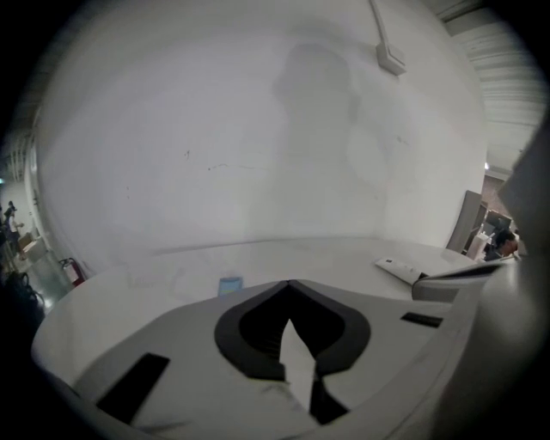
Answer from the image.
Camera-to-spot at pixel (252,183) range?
Its depth is about 27.6 cm.
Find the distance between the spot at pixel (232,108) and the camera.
I'd estimate 21.3 cm.
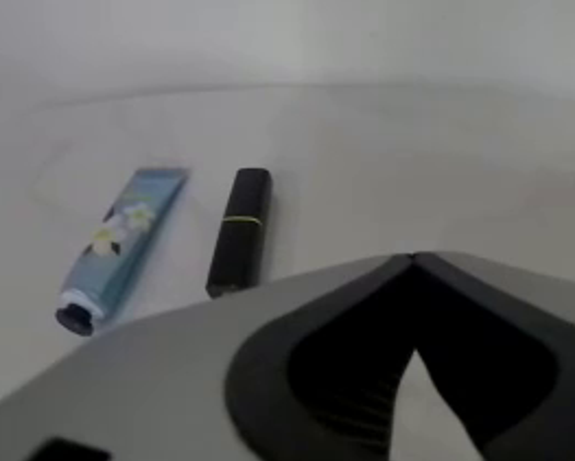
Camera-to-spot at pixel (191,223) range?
Its depth is about 20.1 cm.
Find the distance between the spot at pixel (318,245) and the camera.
I'd estimate 18.2 cm.
